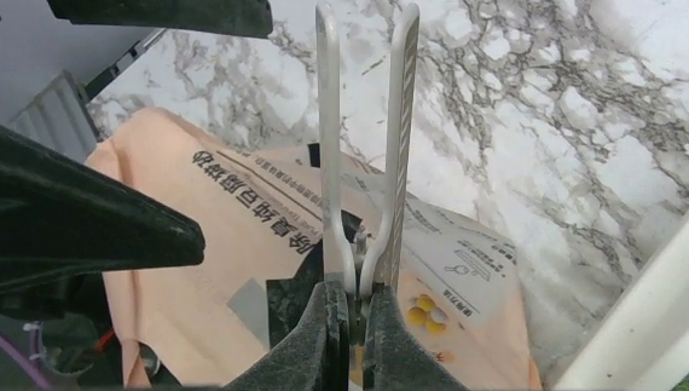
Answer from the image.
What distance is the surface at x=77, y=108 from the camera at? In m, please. 0.632 m
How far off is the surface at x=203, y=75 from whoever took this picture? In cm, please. 56.9 cm
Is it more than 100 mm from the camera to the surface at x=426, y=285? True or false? true
